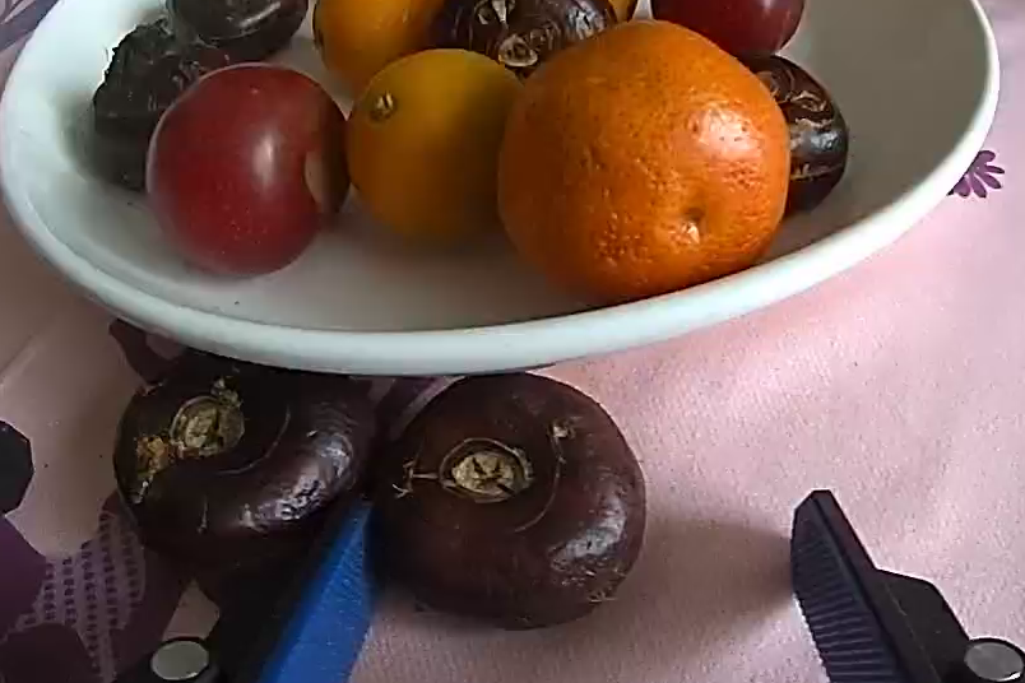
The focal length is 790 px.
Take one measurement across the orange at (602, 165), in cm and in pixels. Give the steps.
Actual size ~ 4.5 cm
Edges: (497, 187), (786, 129)
Size in pixels = sqrt((786 - 497)**2 + (187 - 129)**2) = 295 px
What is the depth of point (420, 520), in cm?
11.0
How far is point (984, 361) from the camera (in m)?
0.148
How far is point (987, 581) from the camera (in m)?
0.119
